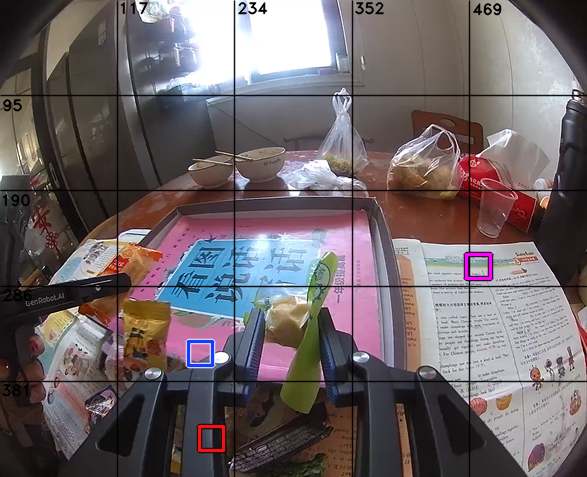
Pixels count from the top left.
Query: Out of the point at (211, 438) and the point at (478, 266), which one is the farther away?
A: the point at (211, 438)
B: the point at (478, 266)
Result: B
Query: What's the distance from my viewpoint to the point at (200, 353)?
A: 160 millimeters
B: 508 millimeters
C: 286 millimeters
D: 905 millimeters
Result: A
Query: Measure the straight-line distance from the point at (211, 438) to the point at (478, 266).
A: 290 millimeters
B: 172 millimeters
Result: A
